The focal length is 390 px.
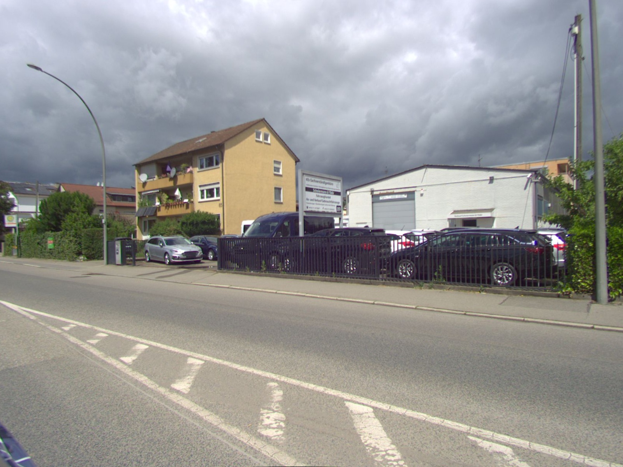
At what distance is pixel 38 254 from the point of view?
28.3 metres

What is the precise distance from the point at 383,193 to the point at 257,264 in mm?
21740

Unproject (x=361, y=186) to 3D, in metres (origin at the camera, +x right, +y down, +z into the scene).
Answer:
(4.45, -4.13, 35.23)

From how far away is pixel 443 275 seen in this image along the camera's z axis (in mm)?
10384

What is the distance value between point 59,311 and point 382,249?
803cm

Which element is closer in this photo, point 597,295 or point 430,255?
point 597,295

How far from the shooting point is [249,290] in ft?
37.4

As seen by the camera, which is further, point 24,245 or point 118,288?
point 24,245

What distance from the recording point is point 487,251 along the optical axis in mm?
9585

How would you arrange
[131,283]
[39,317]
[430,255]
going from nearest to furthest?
[39,317]
[430,255]
[131,283]

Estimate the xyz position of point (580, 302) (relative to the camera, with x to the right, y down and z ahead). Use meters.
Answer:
(5.41, 1.35, 8.00)

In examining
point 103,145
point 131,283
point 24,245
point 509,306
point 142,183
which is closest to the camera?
point 509,306

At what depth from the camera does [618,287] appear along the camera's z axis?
8091 mm

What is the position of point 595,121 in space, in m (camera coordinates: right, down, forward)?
(5.81, -2.23, 8.14)

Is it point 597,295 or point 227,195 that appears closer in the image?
point 597,295

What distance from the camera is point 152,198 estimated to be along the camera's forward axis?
4117 cm

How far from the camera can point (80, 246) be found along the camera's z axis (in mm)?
24578

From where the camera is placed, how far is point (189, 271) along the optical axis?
16.7 meters

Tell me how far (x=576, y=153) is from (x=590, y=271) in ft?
9.96

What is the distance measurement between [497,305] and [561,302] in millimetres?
1303

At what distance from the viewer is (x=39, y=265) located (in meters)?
23.5

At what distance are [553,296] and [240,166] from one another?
2941 centimetres

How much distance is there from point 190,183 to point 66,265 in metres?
15.1
